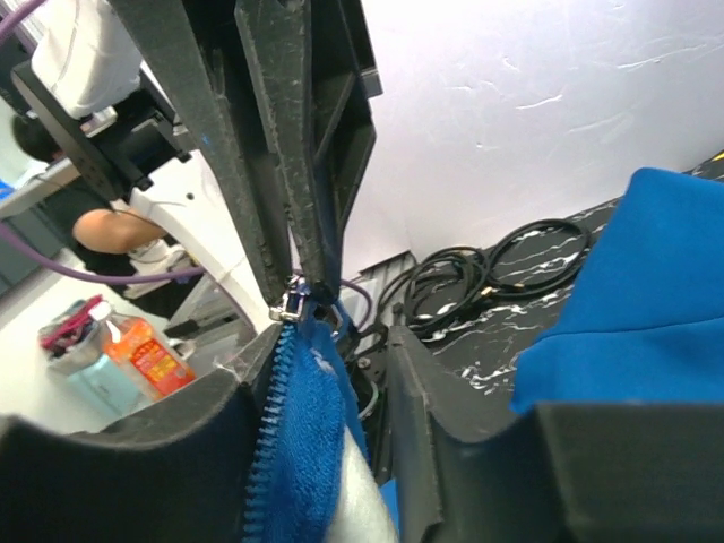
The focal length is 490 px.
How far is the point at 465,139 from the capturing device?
0.70 metres

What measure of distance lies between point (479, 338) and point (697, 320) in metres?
0.24

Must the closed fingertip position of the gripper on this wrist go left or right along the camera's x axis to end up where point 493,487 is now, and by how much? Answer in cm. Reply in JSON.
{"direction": "right", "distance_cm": 2.1}

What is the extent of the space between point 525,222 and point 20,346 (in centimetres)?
228.3

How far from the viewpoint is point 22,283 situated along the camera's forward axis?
7.436ft

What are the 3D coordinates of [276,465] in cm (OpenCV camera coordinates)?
(-1.7, 4.0, 9.9)

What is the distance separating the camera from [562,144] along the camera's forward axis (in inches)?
27.02

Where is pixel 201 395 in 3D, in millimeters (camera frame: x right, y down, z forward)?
(-29, 23, 89)

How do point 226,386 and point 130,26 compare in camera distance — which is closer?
point 226,386

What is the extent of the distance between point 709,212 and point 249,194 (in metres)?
0.42

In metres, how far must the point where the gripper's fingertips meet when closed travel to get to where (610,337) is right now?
0.33

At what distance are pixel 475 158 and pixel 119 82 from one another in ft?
1.61

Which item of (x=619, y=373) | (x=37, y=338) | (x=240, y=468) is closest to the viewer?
(x=240, y=468)

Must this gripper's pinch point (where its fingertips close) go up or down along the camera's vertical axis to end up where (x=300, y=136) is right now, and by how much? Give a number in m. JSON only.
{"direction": "up", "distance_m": 0.053}

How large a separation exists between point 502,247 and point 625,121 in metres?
0.23

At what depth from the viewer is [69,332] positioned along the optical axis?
7.463 ft

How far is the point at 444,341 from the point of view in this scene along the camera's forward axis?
0.59 m

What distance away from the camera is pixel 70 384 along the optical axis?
90.15 inches

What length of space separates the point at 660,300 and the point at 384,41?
1.533ft

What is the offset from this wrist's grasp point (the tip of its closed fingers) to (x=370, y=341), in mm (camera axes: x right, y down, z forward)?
(19, 77, 528)

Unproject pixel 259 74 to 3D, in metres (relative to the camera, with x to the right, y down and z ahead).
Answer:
(-0.026, -0.050, 0.123)

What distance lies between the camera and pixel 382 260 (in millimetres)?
836

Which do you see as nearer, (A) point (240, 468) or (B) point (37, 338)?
(A) point (240, 468)

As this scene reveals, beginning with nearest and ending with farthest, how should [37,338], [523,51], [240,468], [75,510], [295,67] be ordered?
[75,510]
[240,468]
[295,67]
[523,51]
[37,338]

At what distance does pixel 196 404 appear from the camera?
0.274 feet

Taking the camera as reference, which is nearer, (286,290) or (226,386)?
(226,386)

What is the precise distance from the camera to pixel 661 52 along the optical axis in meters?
0.61
